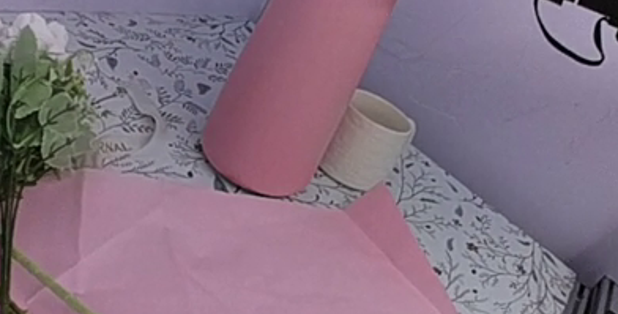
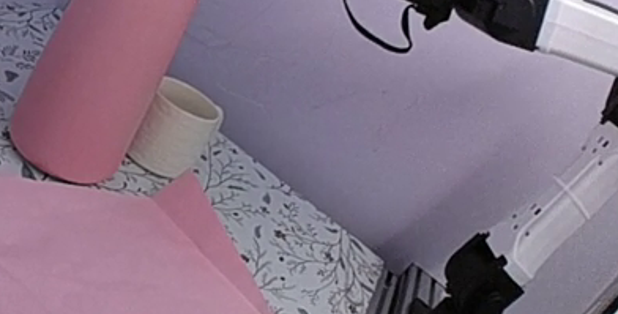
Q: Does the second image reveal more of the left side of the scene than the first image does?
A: no
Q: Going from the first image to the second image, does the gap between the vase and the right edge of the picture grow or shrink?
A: grow
